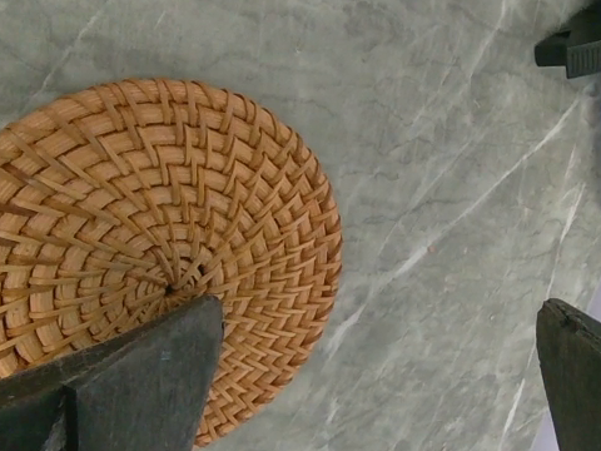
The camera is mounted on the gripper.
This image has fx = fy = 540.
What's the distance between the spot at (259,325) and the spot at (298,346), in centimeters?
approx. 1.8 centimeters
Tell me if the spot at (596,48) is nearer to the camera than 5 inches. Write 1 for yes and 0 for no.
0
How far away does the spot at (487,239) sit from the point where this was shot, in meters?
approx. 0.227 meters
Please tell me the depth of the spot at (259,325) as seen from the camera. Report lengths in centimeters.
approx. 16.9 centimeters
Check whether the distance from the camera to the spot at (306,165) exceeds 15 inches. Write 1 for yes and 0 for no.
0
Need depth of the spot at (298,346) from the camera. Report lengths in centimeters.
approx. 17.9 centimeters
